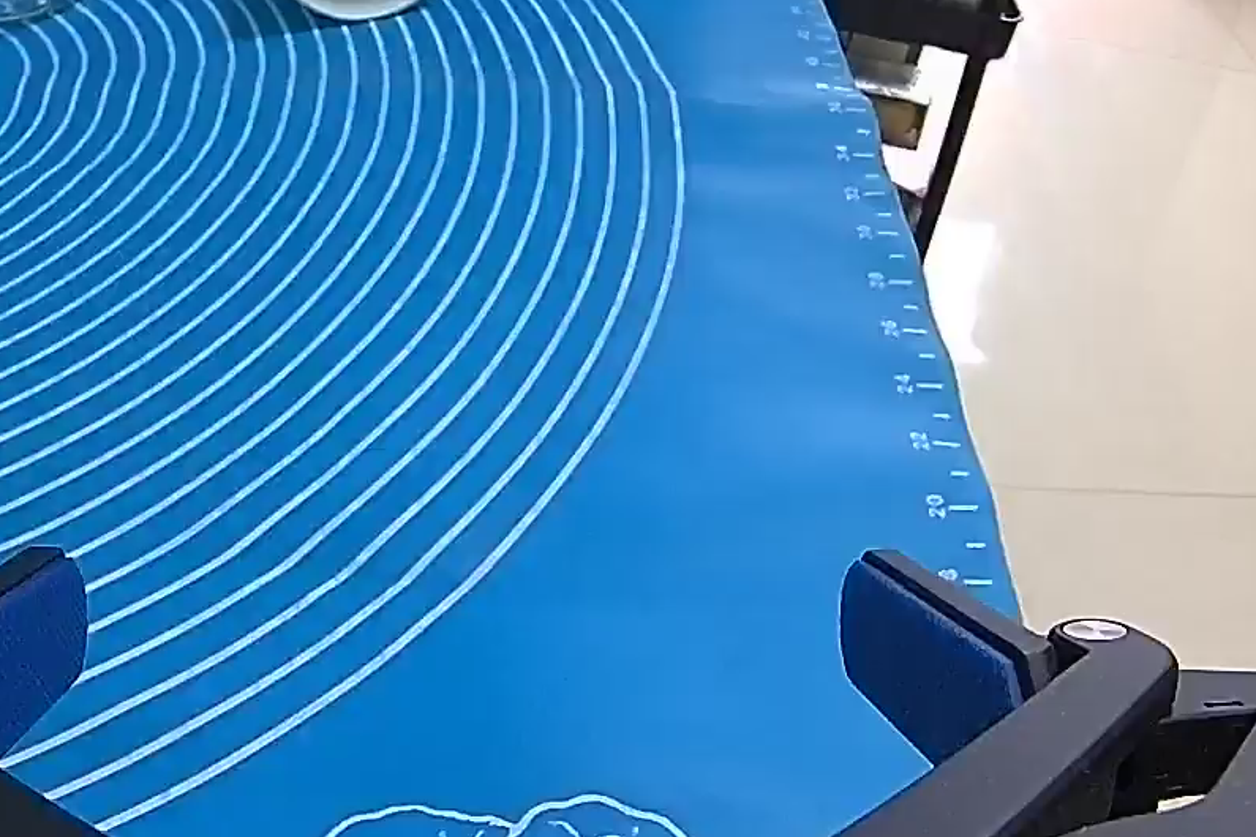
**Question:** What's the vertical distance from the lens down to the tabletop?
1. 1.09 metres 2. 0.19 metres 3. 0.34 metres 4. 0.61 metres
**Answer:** 2.

